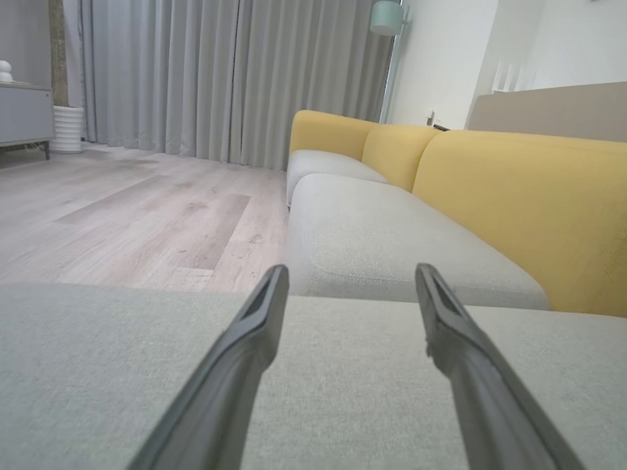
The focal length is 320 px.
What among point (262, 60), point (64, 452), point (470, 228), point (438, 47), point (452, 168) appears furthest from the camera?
point (262, 60)

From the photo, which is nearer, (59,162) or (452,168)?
(452,168)

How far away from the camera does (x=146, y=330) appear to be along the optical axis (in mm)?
307

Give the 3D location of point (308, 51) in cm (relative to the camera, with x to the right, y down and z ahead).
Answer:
(-4.3, -180.9, 323.0)

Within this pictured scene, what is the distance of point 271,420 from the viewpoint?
0.715 feet

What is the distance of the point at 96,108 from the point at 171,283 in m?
3.02

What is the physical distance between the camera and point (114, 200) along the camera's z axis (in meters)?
1.80

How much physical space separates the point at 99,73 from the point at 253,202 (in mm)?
2263

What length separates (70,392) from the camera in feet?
0.75

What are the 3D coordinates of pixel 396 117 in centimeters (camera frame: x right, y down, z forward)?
(76.1, -108.8, 292.1)

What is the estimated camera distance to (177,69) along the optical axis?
3.21 metres

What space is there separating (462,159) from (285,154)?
8.385 ft

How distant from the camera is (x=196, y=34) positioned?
123.15 inches

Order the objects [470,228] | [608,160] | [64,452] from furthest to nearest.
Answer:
1. [470,228]
2. [608,160]
3. [64,452]

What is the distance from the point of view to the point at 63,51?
8.371 ft

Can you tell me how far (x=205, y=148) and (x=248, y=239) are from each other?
2.25 metres

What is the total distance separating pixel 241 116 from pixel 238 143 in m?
0.27

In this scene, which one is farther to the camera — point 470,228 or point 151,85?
point 151,85

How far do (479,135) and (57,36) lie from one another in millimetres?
3047

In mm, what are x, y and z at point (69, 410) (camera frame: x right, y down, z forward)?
(-160, 115, 214)

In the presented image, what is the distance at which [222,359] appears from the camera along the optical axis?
0.07m

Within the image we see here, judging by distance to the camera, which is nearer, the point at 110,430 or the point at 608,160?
the point at 110,430

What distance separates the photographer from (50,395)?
8.88 inches
